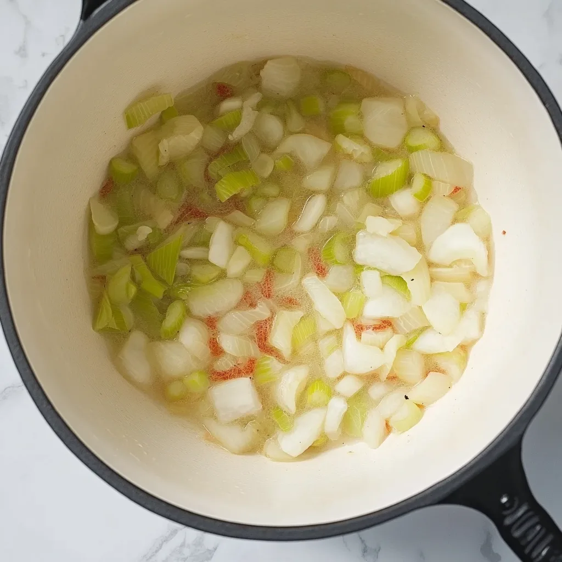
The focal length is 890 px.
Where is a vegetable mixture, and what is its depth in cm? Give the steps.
Location: (291, 256)
Endpoints: (111, 161), (468, 352)
Size in pixels = sqrt((468 - 111)**2 + (352 - 161)**2) = 405 px
Physical size ~ 16.2 cm
Distance from the camera = focal length * physical size / size in pixels = 890 * 16.2 / 405 = 35.6 cm
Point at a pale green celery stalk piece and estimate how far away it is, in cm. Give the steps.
Location: (166, 257)
Endpoints: (158, 276), (180, 228)
Size in pixels = sqrt((180 - 158)**2 + (276 - 228)**2) = 53 px
Physical size ~ 2.1 cm
Distance from the camera = focal length * physical size / size in pixels = 890 * 2.1 / 53 = 35.3 cm
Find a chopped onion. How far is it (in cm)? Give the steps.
Location: (385, 253)
Endpoints: (355, 246), (419, 260)
Size in pixels = sqrt((419 - 355)**2 + (260 - 246)**2) = 66 px
Physical size ~ 2.5 cm
Distance from the camera = focal length * physical size / size in pixels = 890 * 2.5 / 66 = 33.7 cm
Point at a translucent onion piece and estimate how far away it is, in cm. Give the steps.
Location: (234, 399)
Endpoints: (211, 401), (259, 397)
Size in pixels = sqrt((259 - 211)**2 + (401 - 397)**2) = 48 px
Physical size ~ 1.9 cm
Distance from the camera = focal length * physical size / size in pixels = 890 * 1.9 / 48 = 35.2 cm
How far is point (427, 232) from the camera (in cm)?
35.6
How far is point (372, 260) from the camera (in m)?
0.350
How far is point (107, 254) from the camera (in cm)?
34.8
